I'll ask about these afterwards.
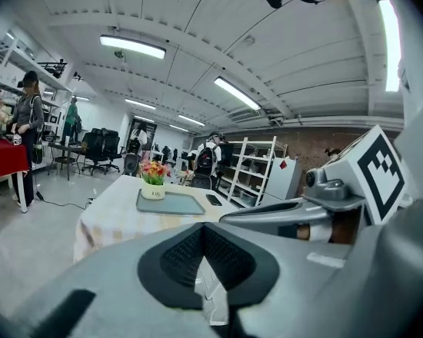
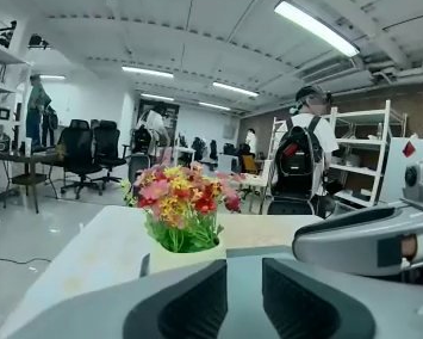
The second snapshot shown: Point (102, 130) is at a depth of 10.7 ft.
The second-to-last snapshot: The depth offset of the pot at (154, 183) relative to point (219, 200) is -1.0 ft.
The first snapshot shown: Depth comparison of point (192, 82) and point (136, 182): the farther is point (192, 82).
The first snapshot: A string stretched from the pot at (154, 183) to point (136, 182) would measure 0.9 ft.
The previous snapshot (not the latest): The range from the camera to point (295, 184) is 7.6 ft.
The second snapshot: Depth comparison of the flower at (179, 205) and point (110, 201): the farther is point (110, 201).
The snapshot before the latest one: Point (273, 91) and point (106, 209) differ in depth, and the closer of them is point (106, 209).
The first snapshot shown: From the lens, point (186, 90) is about 9.8 ft away.
